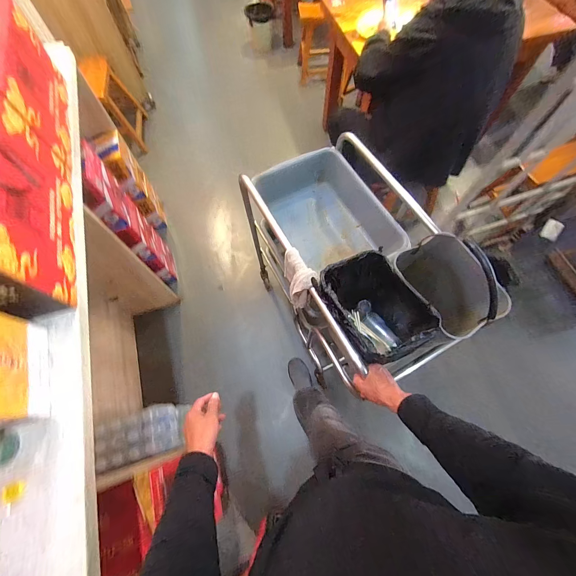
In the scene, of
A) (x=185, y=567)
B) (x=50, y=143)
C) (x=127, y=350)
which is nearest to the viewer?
(x=185, y=567)

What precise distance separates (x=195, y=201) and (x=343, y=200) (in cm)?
129.0

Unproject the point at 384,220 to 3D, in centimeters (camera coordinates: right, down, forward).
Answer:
(33.4, -23.4, 97.7)

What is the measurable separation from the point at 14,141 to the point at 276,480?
1570 mm

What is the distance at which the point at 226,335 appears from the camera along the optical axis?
1633mm

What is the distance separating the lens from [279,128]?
6.934 ft

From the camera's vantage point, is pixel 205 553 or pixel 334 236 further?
pixel 334 236

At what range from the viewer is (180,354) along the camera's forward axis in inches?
60.71

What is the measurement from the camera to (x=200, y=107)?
7.593 feet

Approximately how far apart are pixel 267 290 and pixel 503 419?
4.550 ft

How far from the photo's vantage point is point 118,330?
1436mm

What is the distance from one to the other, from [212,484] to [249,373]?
1.057m

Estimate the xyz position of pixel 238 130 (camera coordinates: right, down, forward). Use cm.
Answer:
(-37.9, -120.6, 215.5)

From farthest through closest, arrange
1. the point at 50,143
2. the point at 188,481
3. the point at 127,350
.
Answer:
the point at 127,350 → the point at 50,143 → the point at 188,481

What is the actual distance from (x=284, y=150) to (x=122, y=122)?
1.113 m

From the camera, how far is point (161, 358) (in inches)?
62.14

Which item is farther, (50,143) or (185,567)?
(50,143)

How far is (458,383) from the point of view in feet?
4.711

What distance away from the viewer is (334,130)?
1.808 meters

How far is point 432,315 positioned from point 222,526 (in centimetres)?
128.5

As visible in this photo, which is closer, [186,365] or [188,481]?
[188,481]

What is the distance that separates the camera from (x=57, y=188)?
74.1cm

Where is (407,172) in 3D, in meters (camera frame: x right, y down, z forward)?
(0.642, -0.619, 1.509)
